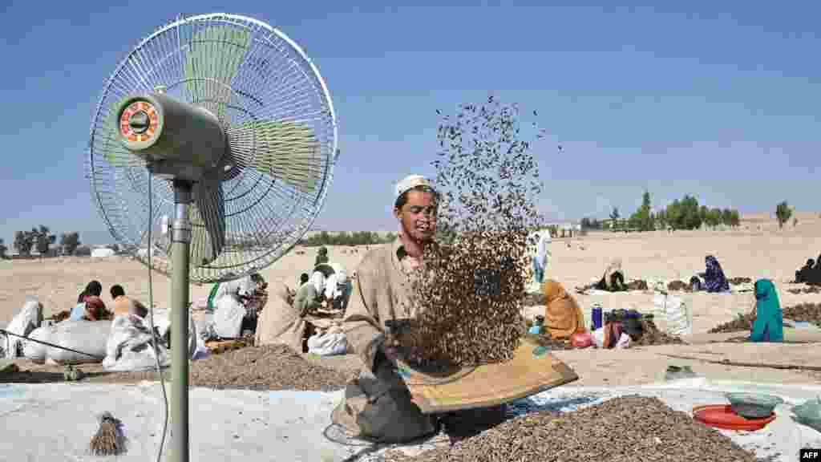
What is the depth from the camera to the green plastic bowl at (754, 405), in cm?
418.0
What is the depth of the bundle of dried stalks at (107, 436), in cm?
386.9
